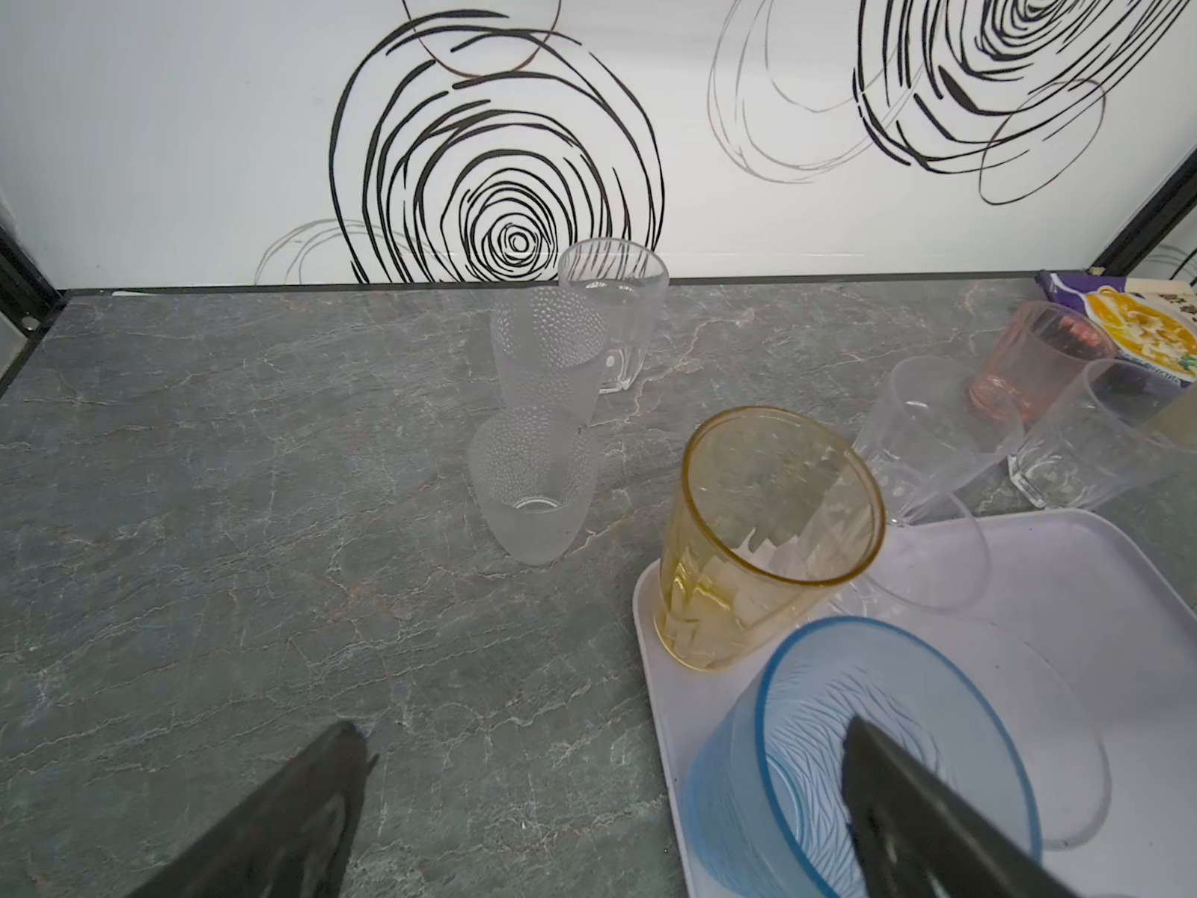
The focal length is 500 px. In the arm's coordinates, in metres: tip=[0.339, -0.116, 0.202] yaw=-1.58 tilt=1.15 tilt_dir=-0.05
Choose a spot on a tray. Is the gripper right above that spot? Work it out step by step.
Tray: pixel (1171, 709)
Spot straight below the gripper: (558, 838)
Offset right in the image ≈ 0.376 m
Offset up in the image ≈ 0.061 m
Image right, in the arm's axes = (cos(yaw), sin(yaw)) = (cos(-1.58), sin(-1.58)) = (-0.009, -1.000)
Image up, in the arm's axes = (-sin(yaw), cos(yaw)) = (1.000, -0.009)
Move = offset right · image right + offset up · image up = 0.376 · (-0.009, -1.000) + 0.061 · (1.000, -0.009) = (0.058, -0.377) m
New position = tip + move = (0.339, -0.116) + (0.058, -0.377) = (0.397, -0.493) m
Distance to move = √(0.058² + (-0.377)²) = 0.381 m
Lined up (within 0.02 m)? 0.381 ≥ 0.02, so no
